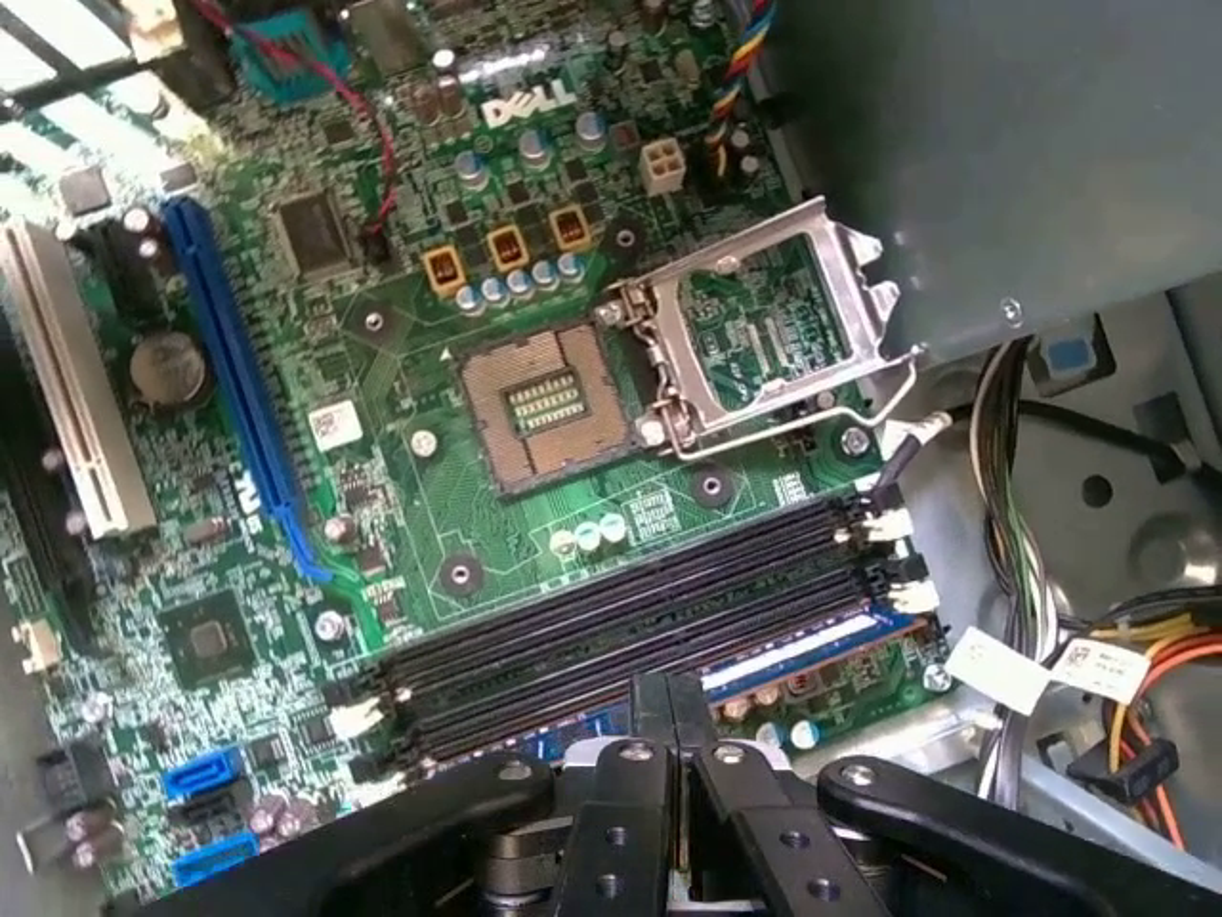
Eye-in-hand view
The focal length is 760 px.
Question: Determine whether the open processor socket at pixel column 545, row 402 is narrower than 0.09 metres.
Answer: yes

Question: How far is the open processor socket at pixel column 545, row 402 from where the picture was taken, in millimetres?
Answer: 212

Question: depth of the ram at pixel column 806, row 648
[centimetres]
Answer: 18.7

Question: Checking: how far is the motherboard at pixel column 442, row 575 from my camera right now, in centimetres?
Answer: 21.0

